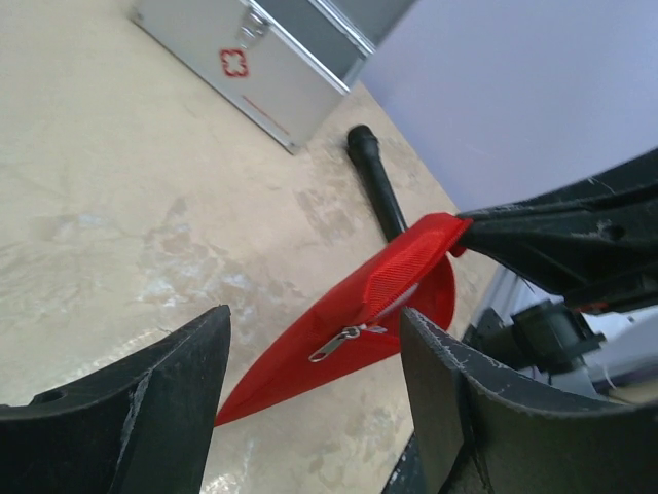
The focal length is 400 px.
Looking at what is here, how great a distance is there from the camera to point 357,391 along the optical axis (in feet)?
1.347

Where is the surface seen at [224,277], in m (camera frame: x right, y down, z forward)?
(-0.104, 0.025, 0.377)

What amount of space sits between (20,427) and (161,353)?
0.050 meters

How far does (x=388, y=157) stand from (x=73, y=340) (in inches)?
22.23

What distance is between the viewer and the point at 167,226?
365mm

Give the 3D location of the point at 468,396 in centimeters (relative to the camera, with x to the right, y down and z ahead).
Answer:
(2.6, 2.9, 7.8)

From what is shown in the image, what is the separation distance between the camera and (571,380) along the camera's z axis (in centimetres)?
71.0

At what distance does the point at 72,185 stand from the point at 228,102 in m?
0.239

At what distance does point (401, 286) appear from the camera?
0.589ft

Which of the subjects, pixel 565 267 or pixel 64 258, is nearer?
pixel 565 267

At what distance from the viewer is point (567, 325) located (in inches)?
18.76

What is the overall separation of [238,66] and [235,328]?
0.311 m

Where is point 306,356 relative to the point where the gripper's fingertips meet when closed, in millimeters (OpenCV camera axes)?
(-6, 28, 48)

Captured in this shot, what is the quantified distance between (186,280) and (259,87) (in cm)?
26.3

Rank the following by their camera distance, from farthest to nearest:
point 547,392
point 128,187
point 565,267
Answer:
point 128,187 > point 565,267 > point 547,392

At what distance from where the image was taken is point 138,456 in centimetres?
7.8

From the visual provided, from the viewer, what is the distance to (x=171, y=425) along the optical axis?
9.3cm

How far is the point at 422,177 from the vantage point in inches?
29.96

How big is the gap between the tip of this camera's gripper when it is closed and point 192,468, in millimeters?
62

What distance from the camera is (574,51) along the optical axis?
628mm

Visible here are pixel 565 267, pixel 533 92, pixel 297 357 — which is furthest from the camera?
pixel 533 92

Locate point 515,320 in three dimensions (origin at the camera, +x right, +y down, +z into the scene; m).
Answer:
(0.236, 0.092, 0.524)

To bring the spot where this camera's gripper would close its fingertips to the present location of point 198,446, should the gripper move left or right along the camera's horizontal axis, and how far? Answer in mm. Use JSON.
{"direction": "left", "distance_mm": 31}

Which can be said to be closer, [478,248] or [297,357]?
[297,357]

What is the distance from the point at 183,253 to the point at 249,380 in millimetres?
190

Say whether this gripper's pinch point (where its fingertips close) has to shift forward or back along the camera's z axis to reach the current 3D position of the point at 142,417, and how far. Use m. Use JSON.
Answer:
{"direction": "back", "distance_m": 0.069}

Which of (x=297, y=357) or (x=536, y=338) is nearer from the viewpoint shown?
(x=297, y=357)
